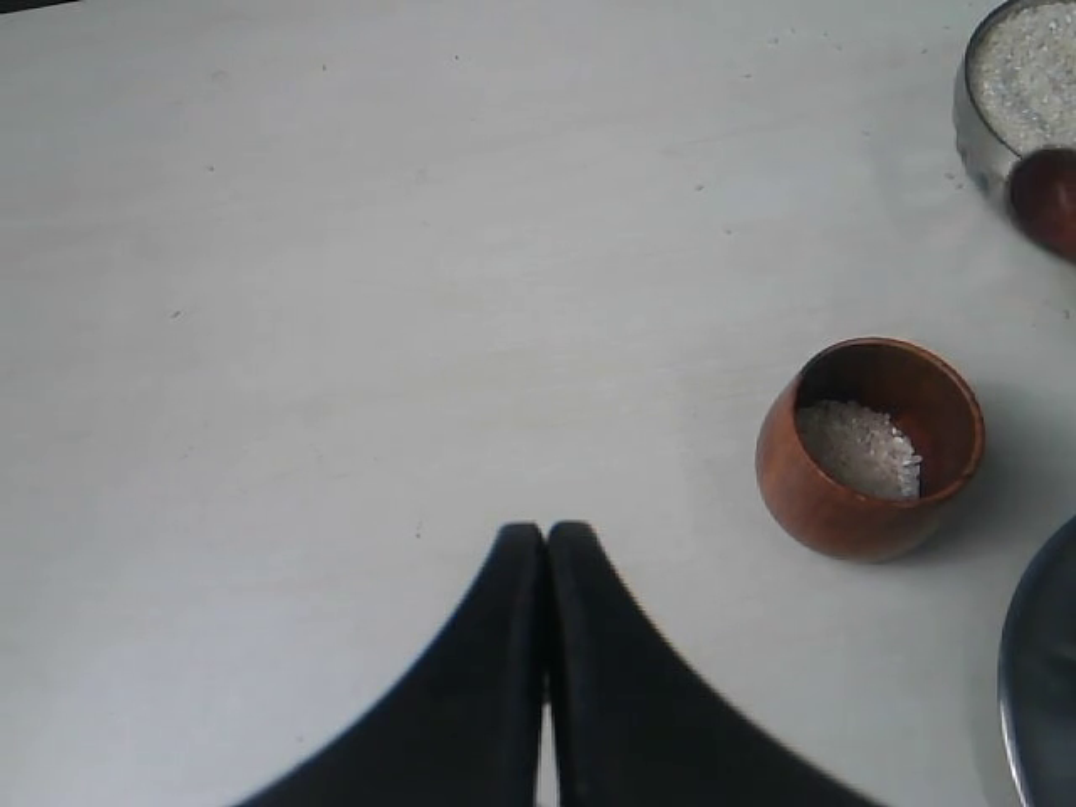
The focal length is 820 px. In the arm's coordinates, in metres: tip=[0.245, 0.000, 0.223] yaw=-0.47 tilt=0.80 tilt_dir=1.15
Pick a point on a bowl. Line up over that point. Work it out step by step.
Bowl: pixel (895, 377)
Going straight down, the gripper lands at: (570, 696)
Offset right in the image ~ 0.131 m
Offset up in the image ~ 0.115 m
Image right, in the arm's axes = (cos(yaw), sin(yaw)) = (cos(-0.47), sin(-0.47)) = (0.892, -0.453)
Image up, in the arm's axes = (-sin(yaw), cos(yaw)) = (0.453, 0.892)
Move = offset right * image right + offset up * image up = 0.131 * (0.892, -0.453) + 0.115 * (0.453, 0.892) = (0.169, 0.043) m
Goal = tip + move = (0.245, 0.000) + (0.169, 0.043) = (0.414, 0.043) m
Length of the move = sqrt(0.169**2 + 0.043**2) = 0.174 m
Lined up already (within 0.02 m)? 0.174 >= 0.02, so no
